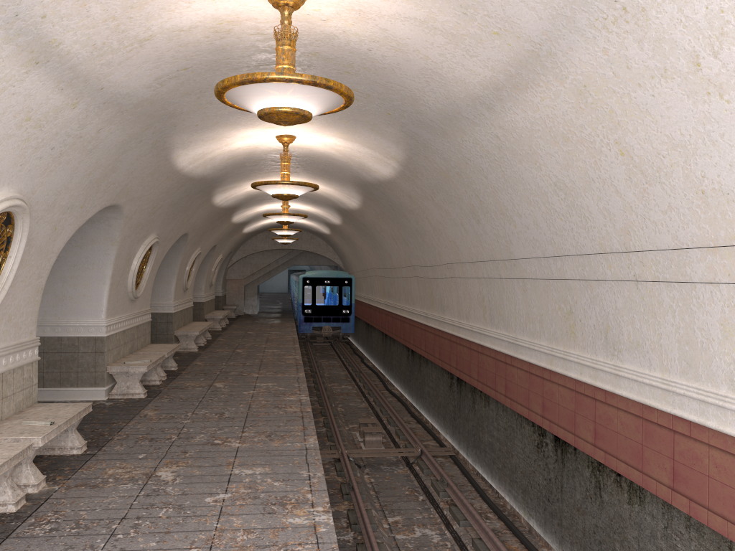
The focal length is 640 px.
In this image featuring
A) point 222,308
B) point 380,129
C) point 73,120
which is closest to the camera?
point 73,120

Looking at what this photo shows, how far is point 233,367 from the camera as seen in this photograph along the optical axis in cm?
1325

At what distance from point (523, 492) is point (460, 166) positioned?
4.08 metres

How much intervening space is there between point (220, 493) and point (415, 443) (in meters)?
5.67

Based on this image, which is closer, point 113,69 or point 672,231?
point 672,231

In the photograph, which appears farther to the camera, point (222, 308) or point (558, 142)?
point (222, 308)

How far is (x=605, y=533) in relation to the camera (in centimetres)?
587

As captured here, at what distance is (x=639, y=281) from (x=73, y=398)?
27.4 feet

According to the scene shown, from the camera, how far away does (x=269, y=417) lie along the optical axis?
28.6 feet

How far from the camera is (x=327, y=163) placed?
37.1 feet

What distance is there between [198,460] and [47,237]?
2.84 meters

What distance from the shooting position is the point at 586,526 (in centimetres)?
625

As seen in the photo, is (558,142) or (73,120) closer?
(558,142)

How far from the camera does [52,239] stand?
688 cm

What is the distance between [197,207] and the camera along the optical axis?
13.0 metres

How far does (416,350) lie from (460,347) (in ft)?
11.5

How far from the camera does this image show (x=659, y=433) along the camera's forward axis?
487cm

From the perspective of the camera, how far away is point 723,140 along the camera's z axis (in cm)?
352

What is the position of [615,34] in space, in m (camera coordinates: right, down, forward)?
(1.41, -1.37, 3.62)

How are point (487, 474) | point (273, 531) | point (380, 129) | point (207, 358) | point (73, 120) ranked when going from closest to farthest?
1. point (273, 531)
2. point (73, 120)
3. point (380, 129)
4. point (487, 474)
5. point (207, 358)

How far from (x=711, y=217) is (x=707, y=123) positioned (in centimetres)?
66

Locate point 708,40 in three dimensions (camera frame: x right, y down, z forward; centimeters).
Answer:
(169, -116, 315)

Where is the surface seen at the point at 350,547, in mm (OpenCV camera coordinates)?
(-185, 2984, 6972)
